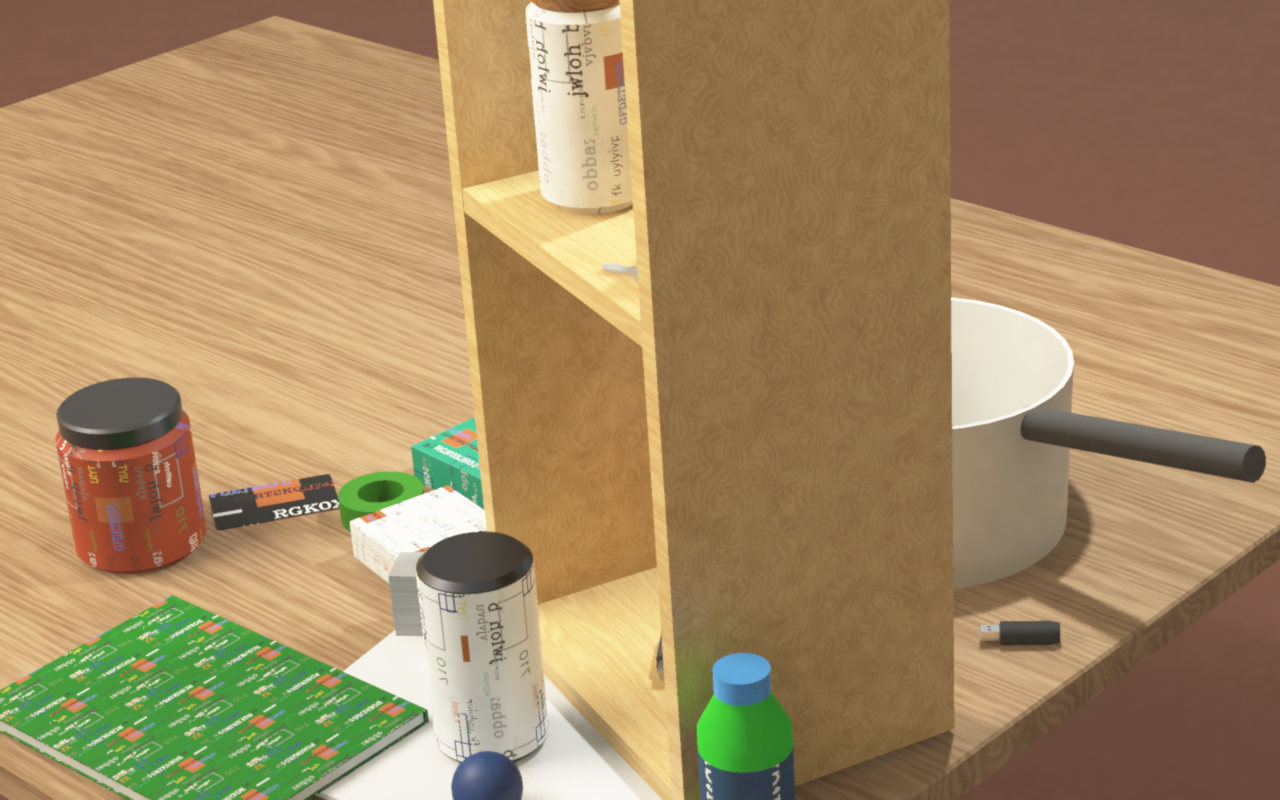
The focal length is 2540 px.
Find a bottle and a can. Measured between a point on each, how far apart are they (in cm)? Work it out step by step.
Bottle: at (745, 735), depth ≈ 130.8 cm
Can: at (483, 645), depth ≈ 140.9 cm
Difference in the image plane ≈ 14.6 cm
Depth difference = 140.9 − 130.8 = 10.1 cm
Straight-line distance = √(difference in the image plane² + depth difference²) = √(14.6² + 10.1²) = 17.8 cm
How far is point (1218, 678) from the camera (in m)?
2.823
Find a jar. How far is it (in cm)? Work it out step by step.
Position in the image: (130, 475)
Edges: (113, 379), (148, 571)
Size in pixels = √((148 − 113)² + (571 − 379)²) = 195 px
True size ≈ 13.0 cm
Depth = focal length × true size / size in pixels = 2540 × 13.0 / 195 = 169.3 cm
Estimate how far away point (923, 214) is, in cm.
130.7
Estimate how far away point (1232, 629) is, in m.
2.912
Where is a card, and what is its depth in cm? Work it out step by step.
Position in the image: (274, 502)
Edges: (213, 512), (335, 491)
Size in pixels = √((335 − 213)² + (512 − 491)²) = 124 px
True size ≈ 8.5 cm
Depth = focal length × true size / size in pixels = 2540 × 8.5 / 124 = 174.1 cm
